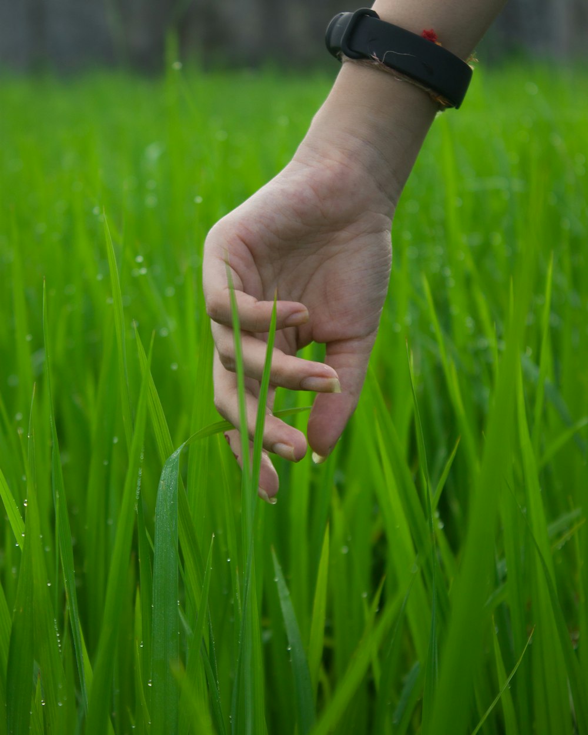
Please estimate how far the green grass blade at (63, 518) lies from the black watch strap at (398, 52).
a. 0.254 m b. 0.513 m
a. 0.254 m
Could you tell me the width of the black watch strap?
0.019 m.
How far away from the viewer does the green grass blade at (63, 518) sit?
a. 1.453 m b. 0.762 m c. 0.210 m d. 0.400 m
d. 0.400 m
